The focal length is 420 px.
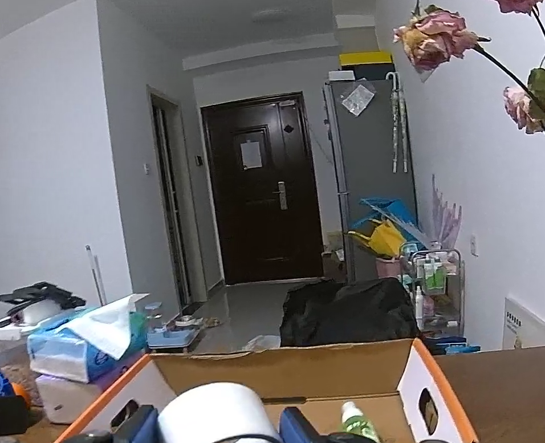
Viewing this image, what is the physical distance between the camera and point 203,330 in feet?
10.051

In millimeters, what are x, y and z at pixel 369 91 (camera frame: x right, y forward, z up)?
(698, 2915, 953)

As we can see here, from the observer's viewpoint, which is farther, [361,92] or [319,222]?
[319,222]

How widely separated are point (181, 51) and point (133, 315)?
14.338ft

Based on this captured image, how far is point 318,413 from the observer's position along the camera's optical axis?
0.438 m

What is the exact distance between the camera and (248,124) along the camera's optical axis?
15.672ft

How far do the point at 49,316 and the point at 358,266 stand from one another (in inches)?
104.86

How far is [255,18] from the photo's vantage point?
382.1 cm

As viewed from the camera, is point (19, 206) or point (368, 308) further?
point (19, 206)

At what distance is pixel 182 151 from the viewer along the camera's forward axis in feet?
13.701

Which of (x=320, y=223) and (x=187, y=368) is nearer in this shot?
(x=187, y=368)

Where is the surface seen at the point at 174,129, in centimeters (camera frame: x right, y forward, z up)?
(-94.9, 414.8, 94.9)

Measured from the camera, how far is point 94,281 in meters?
2.744

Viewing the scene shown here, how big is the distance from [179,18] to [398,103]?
206.3cm

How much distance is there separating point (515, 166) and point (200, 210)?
3.551 m

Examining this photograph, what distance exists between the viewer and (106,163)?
2.699 m

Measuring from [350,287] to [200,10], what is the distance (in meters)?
2.984

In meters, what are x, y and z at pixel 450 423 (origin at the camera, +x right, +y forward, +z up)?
(0.146, 0.289, -0.150)

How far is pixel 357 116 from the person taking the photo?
2.945 meters

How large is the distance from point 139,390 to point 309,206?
14.382ft

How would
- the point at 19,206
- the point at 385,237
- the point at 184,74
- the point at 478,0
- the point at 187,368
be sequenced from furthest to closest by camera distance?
the point at 184,74 → the point at 19,206 → the point at 385,237 → the point at 478,0 → the point at 187,368

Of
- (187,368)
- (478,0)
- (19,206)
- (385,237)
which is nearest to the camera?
(187,368)

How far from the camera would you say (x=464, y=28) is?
333mm
